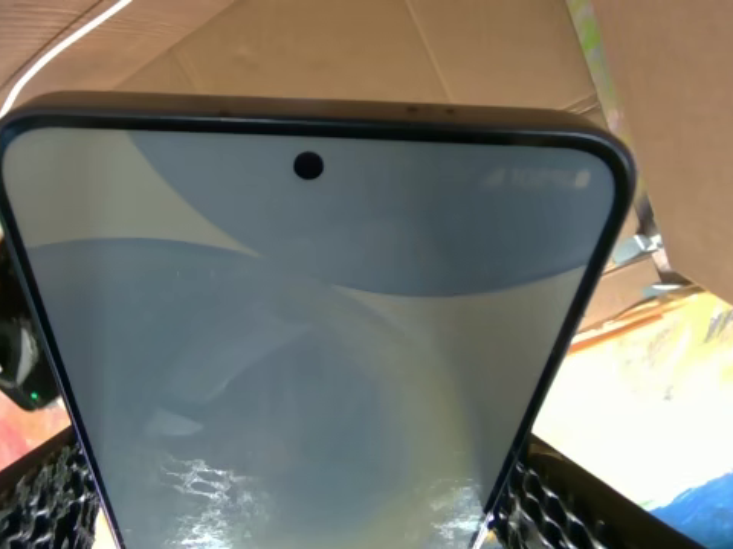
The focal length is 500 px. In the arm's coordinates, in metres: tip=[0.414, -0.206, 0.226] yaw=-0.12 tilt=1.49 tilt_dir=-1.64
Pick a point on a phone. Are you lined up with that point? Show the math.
Phone: at (312, 266)
Spot straight below the gripper: (303, 450)
Offset right in the picture ~ 0.023 m
Offset up in the picture ~ 0.016 m
Picture right, in the arm's axes = (cos(yaw), sin(yaw)) = (cos(-0.12), sin(-0.12)) = (0.993, -0.120)
Picture up, in the arm's axes = (-sin(yaw), cos(yaw)) = (0.120, 0.993)
Move = offset right * picture right + offset up * picture up = 0.023 * (0.993, -0.120) + 0.016 * (0.120, 0.993) = (0.025, 0.013) m
Target = tip + move = (0.414, -0.206) + (0.025, 0.013) = (0.439, -0.193) m
Length of the move = sqrt(0.025**2 + 0.013**2) = 0.028 m
Lined up (within 0.02 m)? 0.028 >= 0.02, so no
